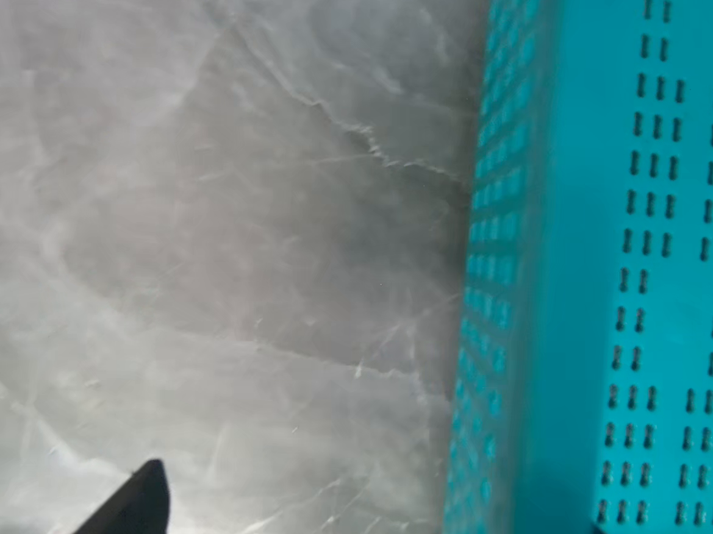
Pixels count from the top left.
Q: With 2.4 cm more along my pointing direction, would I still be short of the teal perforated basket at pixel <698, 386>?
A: Yes
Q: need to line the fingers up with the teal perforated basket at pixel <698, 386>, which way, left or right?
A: right
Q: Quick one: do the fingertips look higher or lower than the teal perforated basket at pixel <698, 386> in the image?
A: Lower
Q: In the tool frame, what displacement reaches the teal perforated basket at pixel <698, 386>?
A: Right by 14.0 cm; down by 2.8 cm; forward by 6.0 cm
